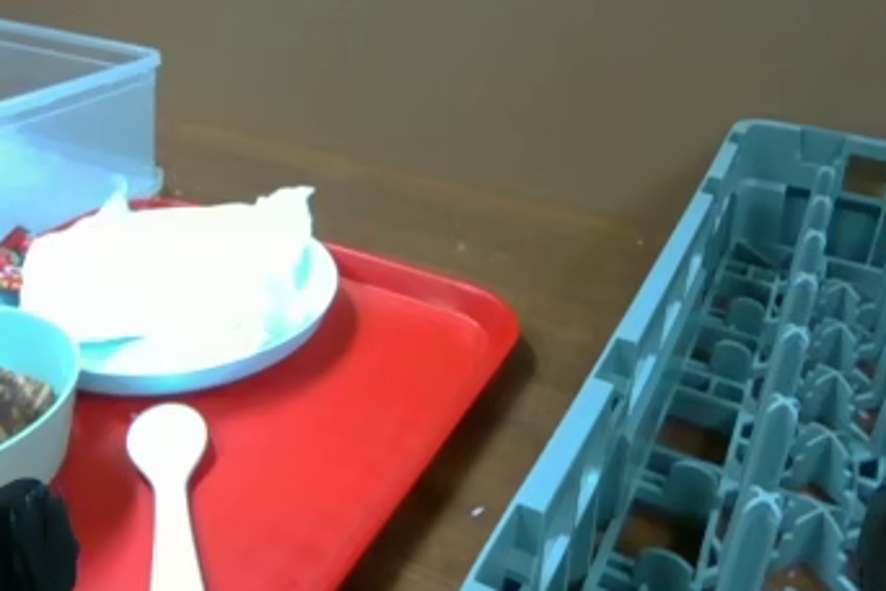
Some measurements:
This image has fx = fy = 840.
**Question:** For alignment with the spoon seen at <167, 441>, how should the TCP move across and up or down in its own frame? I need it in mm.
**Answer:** 132 millimetres to the left; 174 millimetres down

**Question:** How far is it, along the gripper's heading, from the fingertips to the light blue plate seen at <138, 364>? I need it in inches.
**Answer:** 10.2 inches

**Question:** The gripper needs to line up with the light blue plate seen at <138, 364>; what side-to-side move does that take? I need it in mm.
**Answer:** 154 millimetres to the left

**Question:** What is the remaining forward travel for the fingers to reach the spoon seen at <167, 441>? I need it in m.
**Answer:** 0.224 metres

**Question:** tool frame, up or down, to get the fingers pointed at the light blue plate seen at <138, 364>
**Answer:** down

